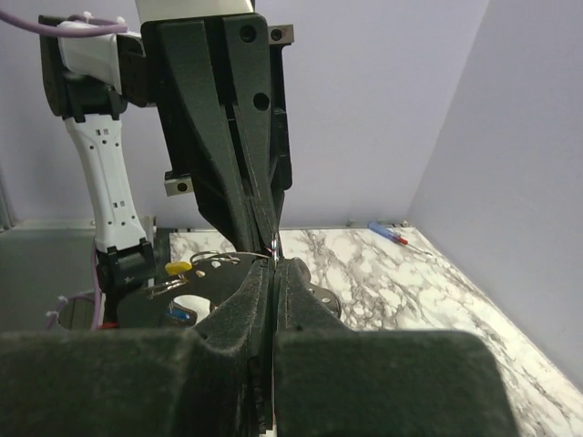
Seen from the camera, point (562, 292) lies at a depth of 70 centimeters.
Seen from the camera, point (126, 51) lies at a depth of 30 centimeters.
Seen from the camera, point (302, 410) lies at a depth of 3 centimeters.
Seen from the camera, point (54, 250) lies at a depth of 71 centimeters.
Seen from the camera, point (411, 18) lies at a depth of 78 centimeters.
Seen from the camera, point (179, 279) lies at a depth of 16 centimeters.
